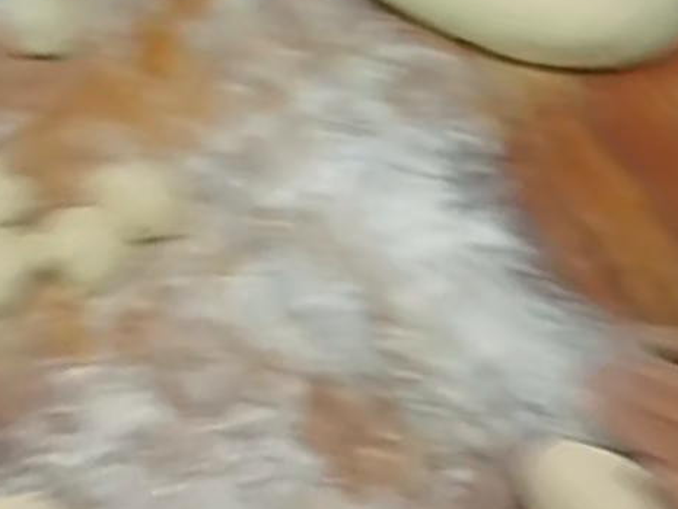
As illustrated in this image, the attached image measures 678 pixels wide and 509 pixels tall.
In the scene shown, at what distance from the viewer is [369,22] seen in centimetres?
62.2

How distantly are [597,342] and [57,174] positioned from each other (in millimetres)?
333

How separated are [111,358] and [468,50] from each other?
1.000 feet

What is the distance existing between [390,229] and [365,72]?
0.387ft

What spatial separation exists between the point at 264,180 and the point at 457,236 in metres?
0.123

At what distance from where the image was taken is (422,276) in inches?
21.59

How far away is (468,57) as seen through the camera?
61.2 cm

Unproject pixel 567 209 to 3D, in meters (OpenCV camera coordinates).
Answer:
(0.142, -0.029, 0.572)

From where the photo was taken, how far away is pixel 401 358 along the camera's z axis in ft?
1.734

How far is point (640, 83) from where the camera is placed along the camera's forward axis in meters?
0.615

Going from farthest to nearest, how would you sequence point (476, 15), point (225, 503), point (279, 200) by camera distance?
point (476, 15), point (279, 200), point (225, 503)

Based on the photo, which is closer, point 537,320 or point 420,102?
point 537,320

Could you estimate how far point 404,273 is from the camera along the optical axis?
21.58 inches

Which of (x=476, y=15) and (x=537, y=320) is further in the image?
(x=476, y=15)

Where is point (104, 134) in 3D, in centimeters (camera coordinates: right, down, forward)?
(-14.7, -7.5, 57.1)

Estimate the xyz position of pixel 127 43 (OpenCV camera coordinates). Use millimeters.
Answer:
(-141, -141, 602)

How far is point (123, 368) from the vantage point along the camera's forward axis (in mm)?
519

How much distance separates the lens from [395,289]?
0.544 meters

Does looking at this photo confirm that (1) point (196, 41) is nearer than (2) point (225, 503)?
No

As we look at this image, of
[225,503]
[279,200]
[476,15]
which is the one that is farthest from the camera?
[476,15]

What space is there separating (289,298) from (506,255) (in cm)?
13.3

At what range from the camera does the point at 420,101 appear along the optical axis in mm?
598
